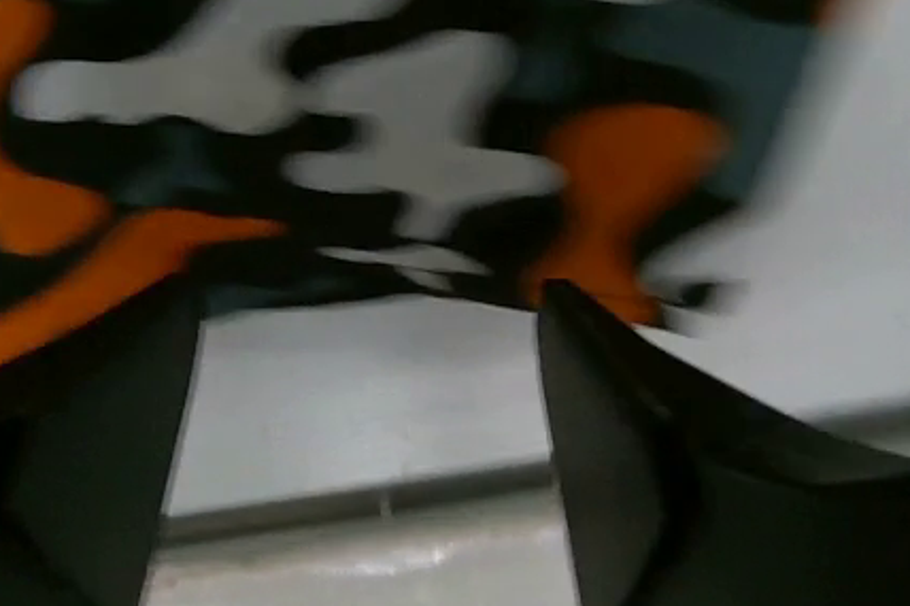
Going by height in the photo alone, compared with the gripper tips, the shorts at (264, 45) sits higher.
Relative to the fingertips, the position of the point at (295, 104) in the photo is higher.
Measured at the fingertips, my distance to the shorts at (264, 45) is 5 centimetres.
